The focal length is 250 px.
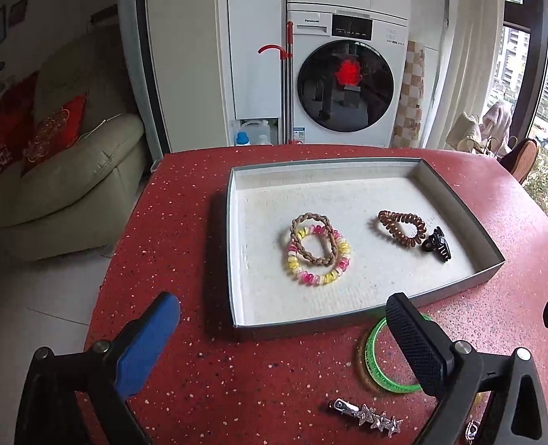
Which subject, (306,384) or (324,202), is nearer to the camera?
(306,384)

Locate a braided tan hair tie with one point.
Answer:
[313,239]

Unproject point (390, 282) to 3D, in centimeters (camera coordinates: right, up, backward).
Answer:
(11.4, -5.9, -22.1)

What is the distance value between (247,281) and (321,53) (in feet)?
3.661

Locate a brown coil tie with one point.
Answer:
(401, 226)

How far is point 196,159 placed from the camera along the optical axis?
412 mm

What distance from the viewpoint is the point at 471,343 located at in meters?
0.162

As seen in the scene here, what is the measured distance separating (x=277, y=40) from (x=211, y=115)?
494 mm

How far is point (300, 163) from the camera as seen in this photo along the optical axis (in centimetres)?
32.1

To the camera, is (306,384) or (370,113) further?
(370,113)

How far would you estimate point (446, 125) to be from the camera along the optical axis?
989mm

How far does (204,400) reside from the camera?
154 millimetres

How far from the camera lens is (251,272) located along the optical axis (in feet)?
0.787

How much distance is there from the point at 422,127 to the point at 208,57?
1.239 metres

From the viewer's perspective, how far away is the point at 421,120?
47.10 inches

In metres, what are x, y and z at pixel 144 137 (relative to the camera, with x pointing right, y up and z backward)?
(-0.593, 0.384, -0.971)

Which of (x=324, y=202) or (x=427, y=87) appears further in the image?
(x=427, y=87)

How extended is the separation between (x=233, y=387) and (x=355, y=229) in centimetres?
20.7

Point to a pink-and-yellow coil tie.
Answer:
(317, 279)

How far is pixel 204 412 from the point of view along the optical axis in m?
0.146
